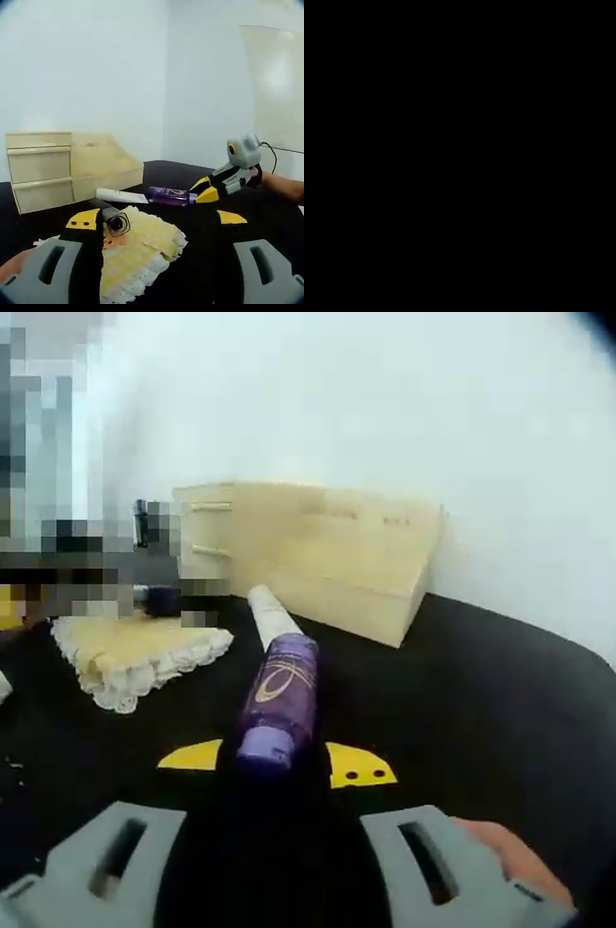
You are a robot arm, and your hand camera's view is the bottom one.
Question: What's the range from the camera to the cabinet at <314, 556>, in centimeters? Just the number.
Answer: 30.8

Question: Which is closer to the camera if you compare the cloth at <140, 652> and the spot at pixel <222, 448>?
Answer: cloth at <140, 652>

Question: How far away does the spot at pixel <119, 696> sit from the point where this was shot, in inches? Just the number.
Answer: 5.9

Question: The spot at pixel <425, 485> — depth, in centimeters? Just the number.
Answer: 36.2

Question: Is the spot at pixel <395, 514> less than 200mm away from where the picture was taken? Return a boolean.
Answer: False

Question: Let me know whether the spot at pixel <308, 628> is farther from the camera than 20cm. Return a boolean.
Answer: True

